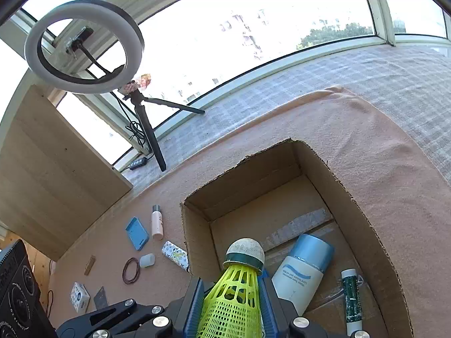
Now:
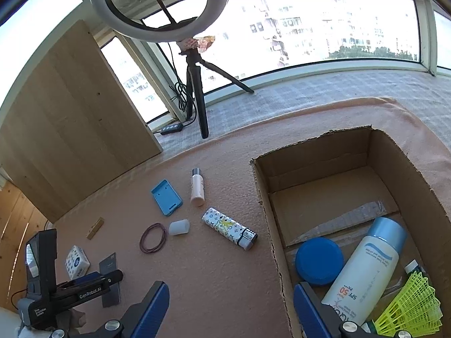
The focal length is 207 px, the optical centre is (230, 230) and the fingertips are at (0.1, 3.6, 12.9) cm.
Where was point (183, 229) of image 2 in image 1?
[149, 262]
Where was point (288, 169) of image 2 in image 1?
[219, 200]
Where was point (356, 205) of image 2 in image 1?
[287, 221]
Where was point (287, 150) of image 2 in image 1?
[210, 185]
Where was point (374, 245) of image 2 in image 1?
[291, 266]
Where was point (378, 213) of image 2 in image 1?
[308, 226]
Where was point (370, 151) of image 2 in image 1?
[300, 161]
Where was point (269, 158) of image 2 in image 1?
[197, 196]
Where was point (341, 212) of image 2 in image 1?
[272, 231]
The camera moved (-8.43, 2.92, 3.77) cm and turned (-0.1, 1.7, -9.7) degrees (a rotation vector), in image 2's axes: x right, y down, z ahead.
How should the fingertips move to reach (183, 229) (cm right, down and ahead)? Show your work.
Match in image 1: (149, 262)
Lens distortion: too large to triangulate
Estimated depth ≈ 27.3 cm
Right of the camera ≈ -6.4 cm
Down from the camera ≈ -0.1 cm
Offset = (right, down, depth) − fingertips = (-6.4, -0.1, 27.3) − (0.1, 3.6, 12.9) = (-6.5, -3.7, 14.4) cm
Would closing now pinch that exact spot? no
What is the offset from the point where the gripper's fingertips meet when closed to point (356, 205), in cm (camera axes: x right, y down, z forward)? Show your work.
Match in image 1: (287, 221)
Lens distortion: too large to triangulate
Estimated depth ≈ 20.4 cm
Right of the camera ≈ 14.5 cm
Down from the camera ≈ -2.9 cm
Offset = (right, down, depth) − fingertips = (14.5, -2.9, 20.4) − (0.1, 3.6, 12.9) = (14.4, -6.5, 7.5) cm
Would closing now pinch that exact spot? no
